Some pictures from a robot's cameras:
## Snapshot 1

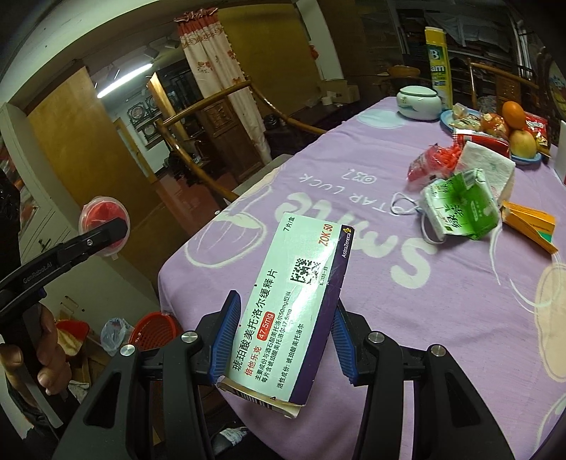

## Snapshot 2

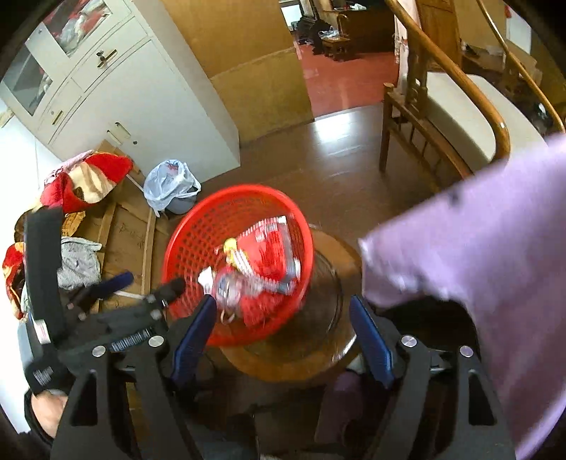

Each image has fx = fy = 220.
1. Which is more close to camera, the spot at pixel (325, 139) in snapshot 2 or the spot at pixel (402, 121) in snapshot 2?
the spot at pixel (402, 121) in snapshot 2
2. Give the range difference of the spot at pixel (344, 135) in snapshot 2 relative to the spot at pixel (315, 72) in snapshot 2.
approx. -0.280 m
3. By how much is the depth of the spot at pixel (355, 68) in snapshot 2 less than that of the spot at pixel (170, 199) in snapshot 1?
1.728 m
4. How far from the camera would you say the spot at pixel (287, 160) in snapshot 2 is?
approx. 1.093 m
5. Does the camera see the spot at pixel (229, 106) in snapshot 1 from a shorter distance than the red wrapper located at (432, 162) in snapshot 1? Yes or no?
no
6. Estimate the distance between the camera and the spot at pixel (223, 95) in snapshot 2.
approx. 1.054 m
